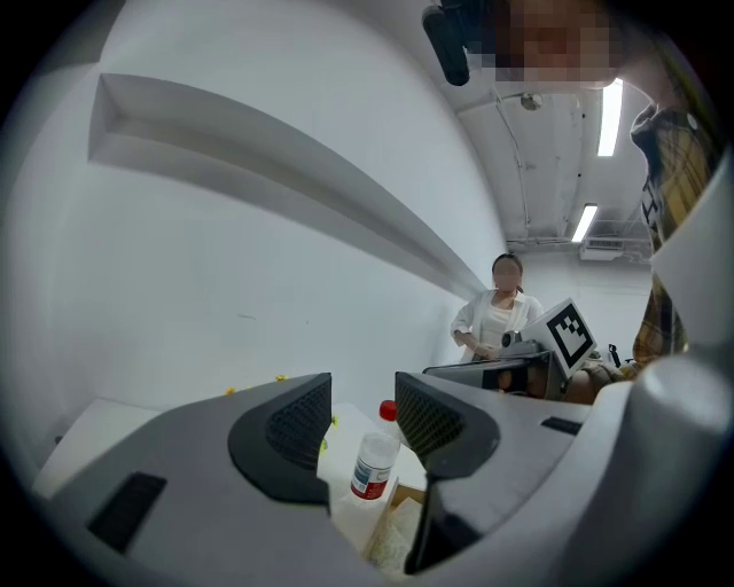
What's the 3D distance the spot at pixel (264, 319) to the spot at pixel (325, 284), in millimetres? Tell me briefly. From the spot at pixel (264, 319) to the spot at pixel (325, 284) it is 206 mm.
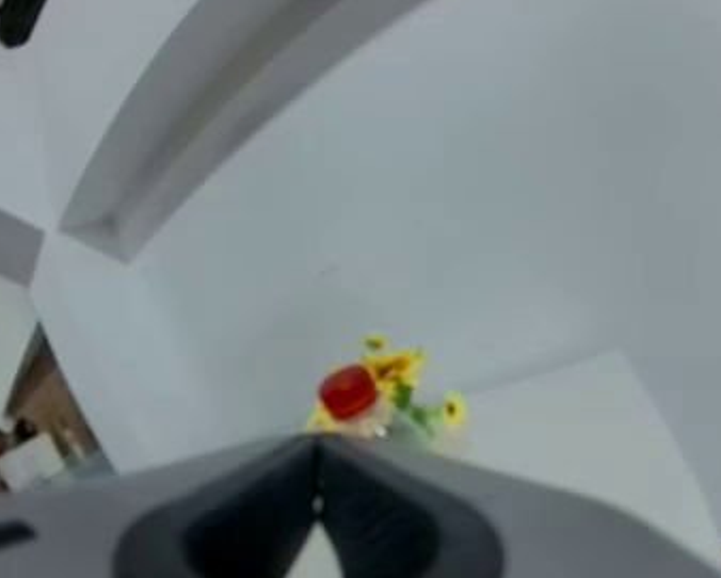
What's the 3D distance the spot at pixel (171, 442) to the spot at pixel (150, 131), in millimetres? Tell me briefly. From the spot at pixel (171, 442) to the spot at pixel (150, 131) it is 753 mm.
